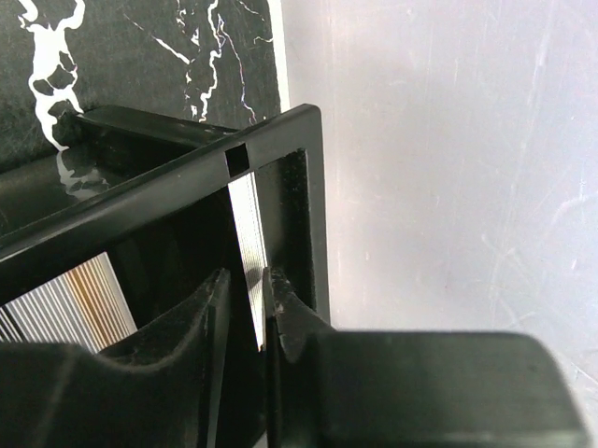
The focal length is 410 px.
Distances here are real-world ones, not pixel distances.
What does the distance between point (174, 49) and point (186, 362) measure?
136mm

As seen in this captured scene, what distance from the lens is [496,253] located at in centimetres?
22.4

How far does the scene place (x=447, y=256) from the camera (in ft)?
0.81

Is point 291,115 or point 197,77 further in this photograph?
point 197,77

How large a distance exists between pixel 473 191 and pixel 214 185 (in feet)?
0.54

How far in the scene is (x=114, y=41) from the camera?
0.14m

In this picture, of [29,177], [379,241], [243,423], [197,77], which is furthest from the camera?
[379,241]

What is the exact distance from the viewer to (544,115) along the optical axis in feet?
0.59

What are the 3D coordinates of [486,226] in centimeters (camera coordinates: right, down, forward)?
(9.8, 0.1, 22.0)

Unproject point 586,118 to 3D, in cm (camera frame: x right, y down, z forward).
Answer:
(11.4, -4.2, 17.1)

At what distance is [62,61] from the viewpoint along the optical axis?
0.422 ft

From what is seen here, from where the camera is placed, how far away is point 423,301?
27.5 centimetres

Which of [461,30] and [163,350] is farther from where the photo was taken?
[461,30]

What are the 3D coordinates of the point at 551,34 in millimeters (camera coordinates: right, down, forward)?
(98, -74, 166)

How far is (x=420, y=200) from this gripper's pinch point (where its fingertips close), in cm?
13.4

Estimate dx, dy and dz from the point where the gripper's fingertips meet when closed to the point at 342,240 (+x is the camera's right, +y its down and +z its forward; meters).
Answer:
(0.052, -0.007, 0.156)

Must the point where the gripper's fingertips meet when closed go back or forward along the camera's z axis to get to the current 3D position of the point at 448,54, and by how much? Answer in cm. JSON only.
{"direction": "forward", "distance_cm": 4.7}

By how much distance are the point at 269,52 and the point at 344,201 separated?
117mm

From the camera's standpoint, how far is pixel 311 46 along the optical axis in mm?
243

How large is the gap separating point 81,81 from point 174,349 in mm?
111

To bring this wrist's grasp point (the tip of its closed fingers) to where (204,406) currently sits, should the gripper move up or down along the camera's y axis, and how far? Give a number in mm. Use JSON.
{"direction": "down", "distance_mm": 20}

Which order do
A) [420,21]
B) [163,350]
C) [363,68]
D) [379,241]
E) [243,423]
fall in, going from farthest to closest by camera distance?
1. [379,241]
2. [363,68]
3. [420,21]
4. [243,423]
5. [163,350]

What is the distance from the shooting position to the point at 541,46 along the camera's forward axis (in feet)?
0.56

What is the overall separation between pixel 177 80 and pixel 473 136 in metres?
0.14

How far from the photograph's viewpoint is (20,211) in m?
0.10

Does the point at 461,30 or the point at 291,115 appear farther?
the point at 461,30

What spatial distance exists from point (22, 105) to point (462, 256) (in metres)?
0.22
